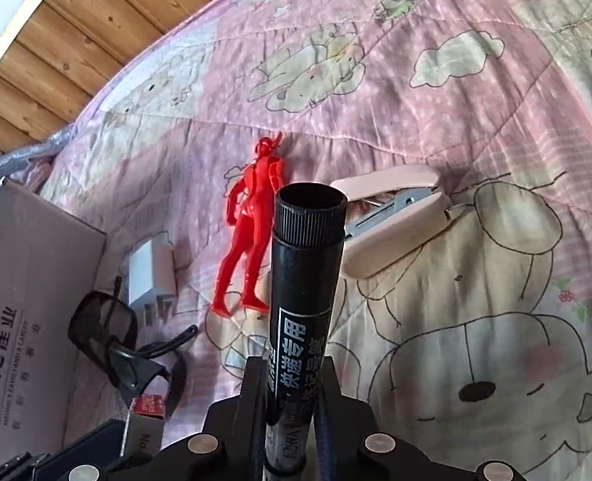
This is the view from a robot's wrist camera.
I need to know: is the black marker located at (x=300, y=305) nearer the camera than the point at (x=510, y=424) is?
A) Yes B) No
A)
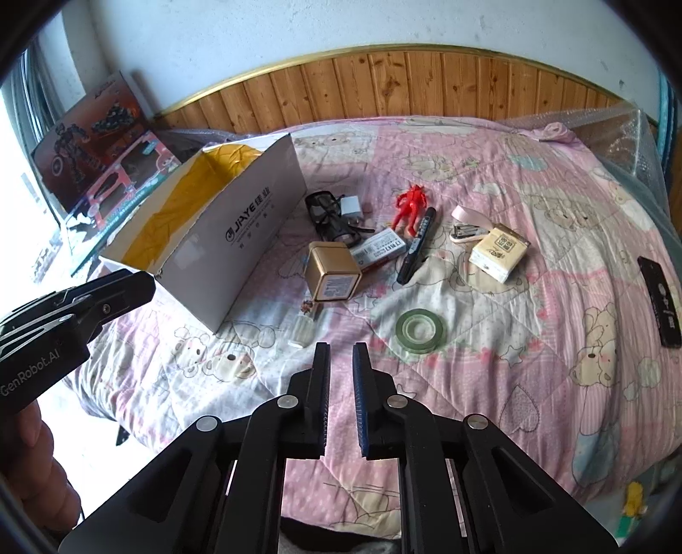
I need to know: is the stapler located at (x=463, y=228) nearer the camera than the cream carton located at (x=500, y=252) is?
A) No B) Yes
A)
